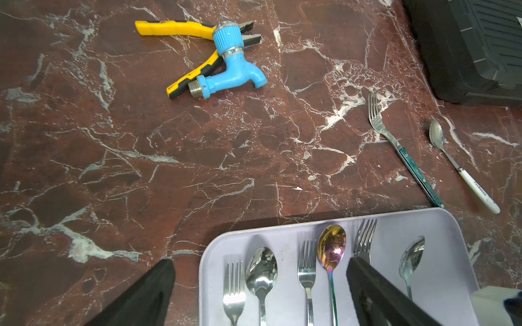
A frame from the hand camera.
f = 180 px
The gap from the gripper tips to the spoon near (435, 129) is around 39.8 centimeters.
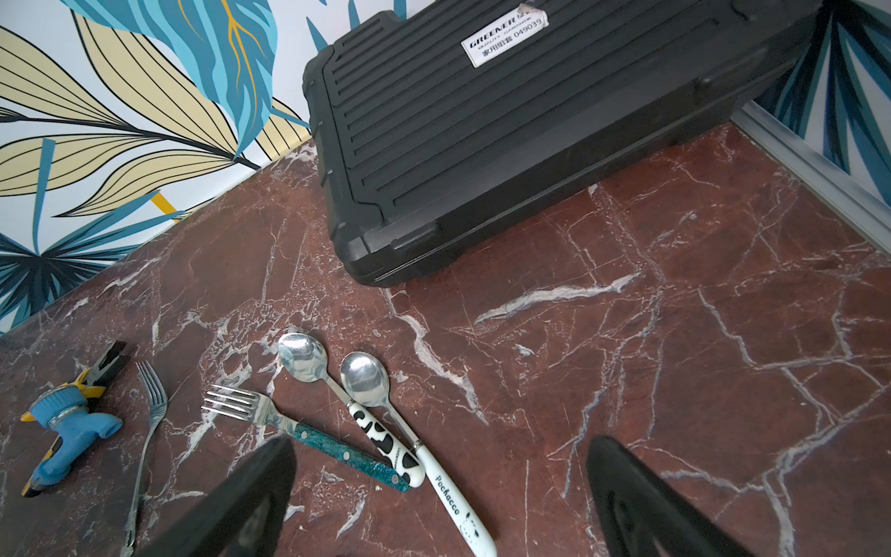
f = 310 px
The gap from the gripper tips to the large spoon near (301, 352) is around 23.1 centimeters.
